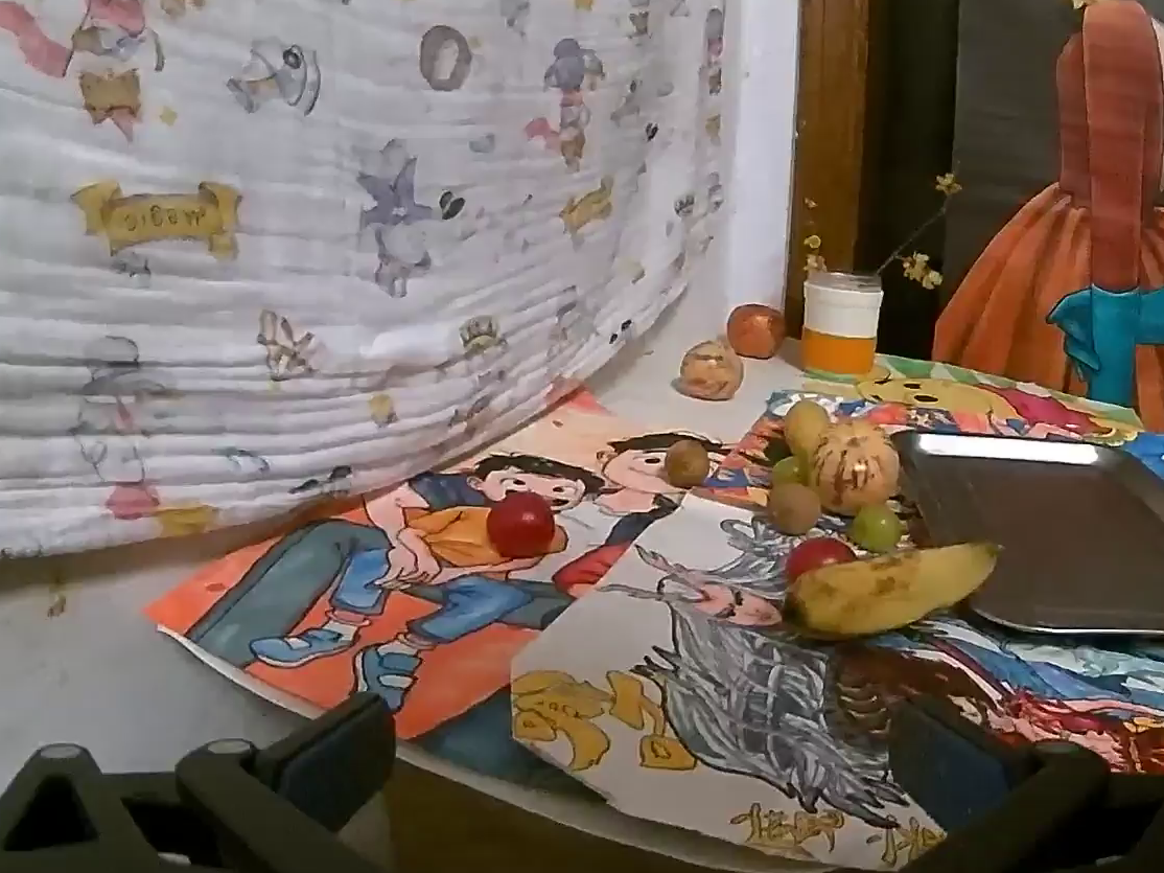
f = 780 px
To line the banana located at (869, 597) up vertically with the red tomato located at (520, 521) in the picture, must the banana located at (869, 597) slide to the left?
yes
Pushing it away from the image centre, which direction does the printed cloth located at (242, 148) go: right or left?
left
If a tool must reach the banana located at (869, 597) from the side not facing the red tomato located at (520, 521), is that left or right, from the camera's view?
right
